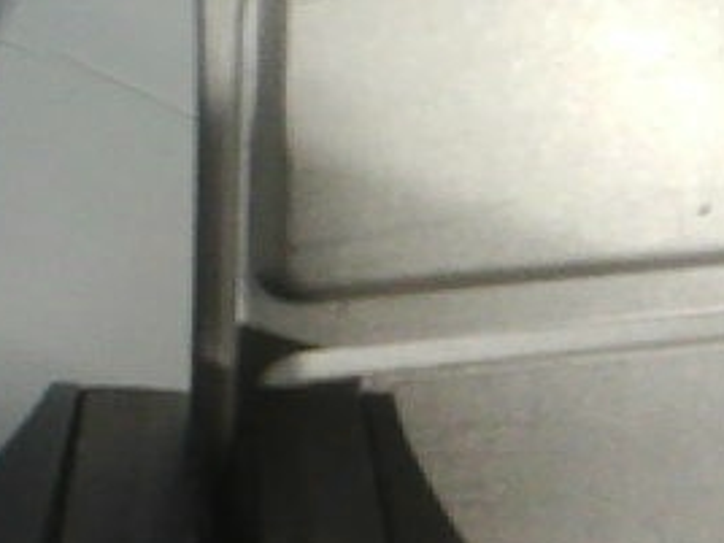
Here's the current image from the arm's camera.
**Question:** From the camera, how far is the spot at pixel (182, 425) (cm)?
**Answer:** That's 10.5 cm.

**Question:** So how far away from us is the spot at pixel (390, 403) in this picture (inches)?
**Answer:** About 4.4 in from the camera.

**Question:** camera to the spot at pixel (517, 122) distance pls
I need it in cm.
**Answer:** Approximately 13.3 cm.

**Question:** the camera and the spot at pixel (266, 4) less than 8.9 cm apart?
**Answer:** no

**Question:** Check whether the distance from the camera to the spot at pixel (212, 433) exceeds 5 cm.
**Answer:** yes

